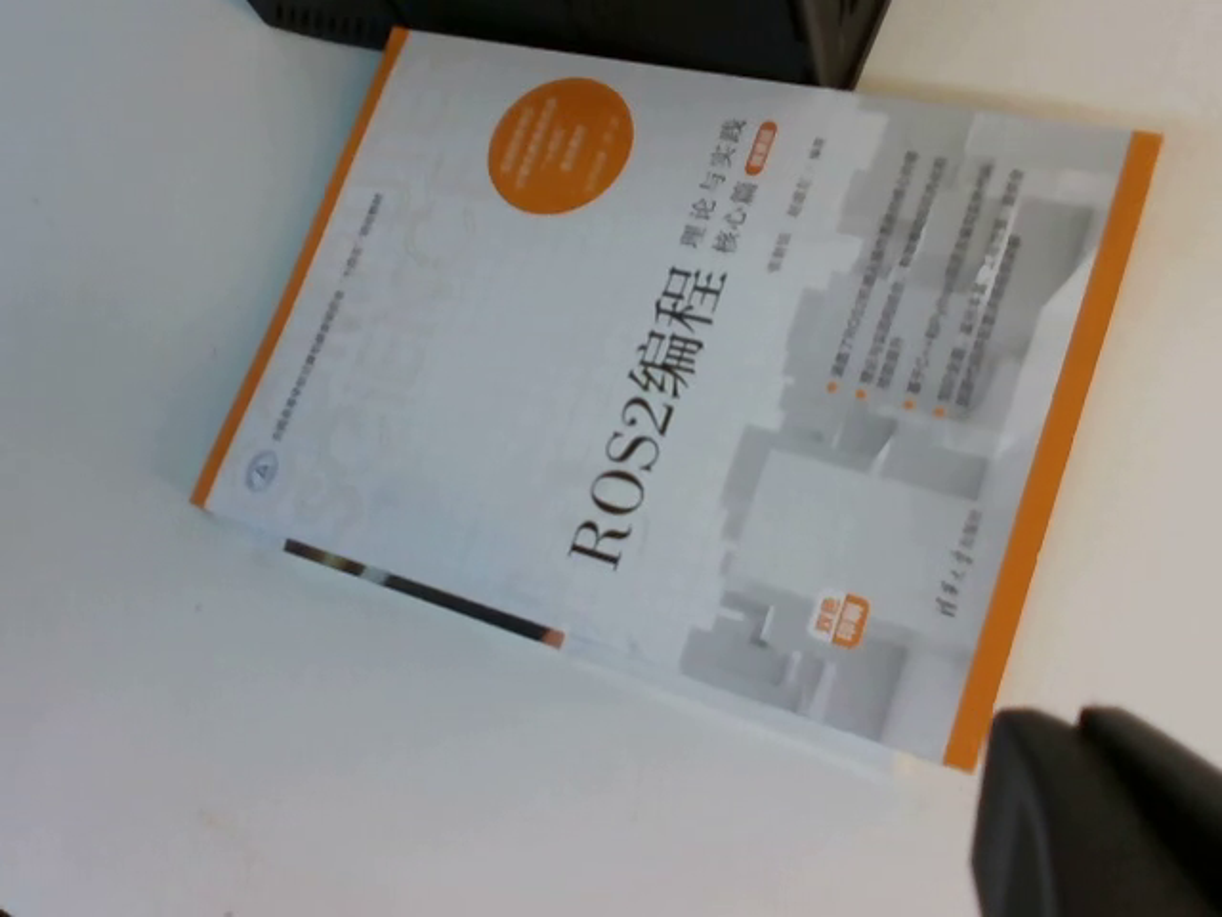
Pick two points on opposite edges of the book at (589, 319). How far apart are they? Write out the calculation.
Real size ≈ 26.1 cm
Edge pixels: (309, 235), (1064, 461)
Size in pixels = sqrt((1064 - 309)^2 + (461 - 235)^2) = 788 px
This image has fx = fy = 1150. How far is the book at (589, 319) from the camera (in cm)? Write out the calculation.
Depth = focal length * real size / size in pixels = 1150 * 26.1 / 788 = 38.1 cm
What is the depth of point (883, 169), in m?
0.355
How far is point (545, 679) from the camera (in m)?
0.368
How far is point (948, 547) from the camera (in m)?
0.318
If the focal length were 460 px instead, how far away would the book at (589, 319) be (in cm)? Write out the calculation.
Depth = focal length * real size / size in pixels = 460 * 26.1 / 788 = 15.2 cm
